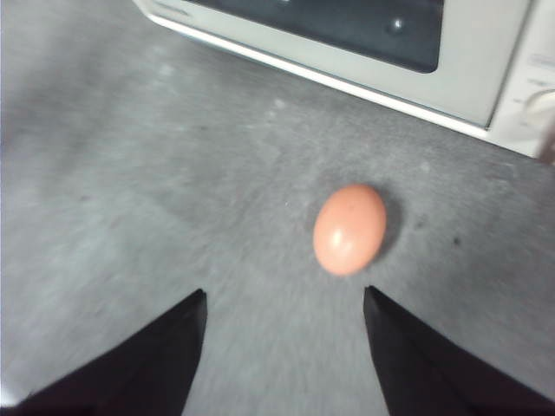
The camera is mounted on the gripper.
the cream toaster oven left/right from fingers (mm; count left as positive): -92
fingers to the cream toaster oven forward along the gripper's pointing direction (mm): 101
the reddish-brown egg left-right relation to gripper: right
the reddish-brown egg forward separation from fingertips along the tool axis (mm): 111
wrist frame vert delta from the tool axis to the cream toaster oven (mm; use signs: + is up): +64
